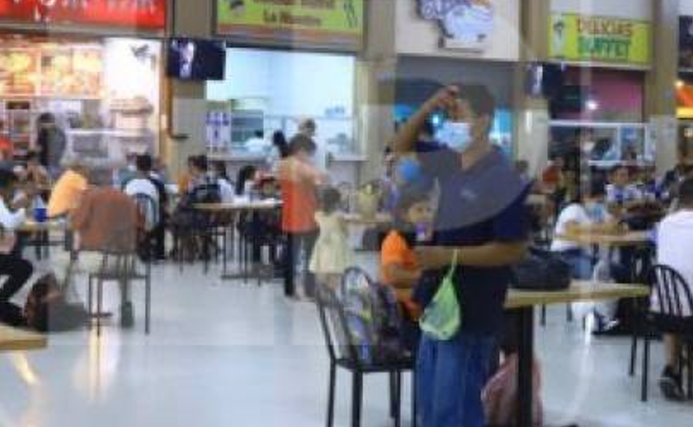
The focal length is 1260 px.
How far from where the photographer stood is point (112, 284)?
10674mm

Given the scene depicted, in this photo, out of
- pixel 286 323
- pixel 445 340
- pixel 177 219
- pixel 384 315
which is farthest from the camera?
pixel 177 219

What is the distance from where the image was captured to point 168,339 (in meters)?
8.10

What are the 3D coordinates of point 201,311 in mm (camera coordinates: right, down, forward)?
(-1083, 730, 9376)

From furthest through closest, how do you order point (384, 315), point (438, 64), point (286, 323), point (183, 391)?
point (438, 64) > point (286, 323) > point (183, 391) > point (384, 315)

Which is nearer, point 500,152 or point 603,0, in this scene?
point 500,152

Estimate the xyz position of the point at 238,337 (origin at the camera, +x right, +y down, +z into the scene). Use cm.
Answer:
(-71, 81, 827)

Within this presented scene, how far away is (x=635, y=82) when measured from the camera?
67.8ft

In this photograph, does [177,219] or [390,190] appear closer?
[390,190]

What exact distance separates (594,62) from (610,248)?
10534mm

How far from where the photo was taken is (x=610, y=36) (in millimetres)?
19948

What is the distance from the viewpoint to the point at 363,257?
12.8 metres

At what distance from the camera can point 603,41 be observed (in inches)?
782

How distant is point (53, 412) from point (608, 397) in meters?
2.84

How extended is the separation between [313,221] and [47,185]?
154 inches

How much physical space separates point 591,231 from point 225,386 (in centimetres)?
324

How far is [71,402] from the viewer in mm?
6132

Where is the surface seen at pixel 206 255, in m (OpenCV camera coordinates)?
(-1.41, 0.42, 12.69)

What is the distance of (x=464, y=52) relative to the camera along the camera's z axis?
18.5 m

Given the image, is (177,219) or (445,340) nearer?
(445,340)

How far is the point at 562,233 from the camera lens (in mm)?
8863

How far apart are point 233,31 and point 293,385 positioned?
10254 mm

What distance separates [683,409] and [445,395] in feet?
8.54
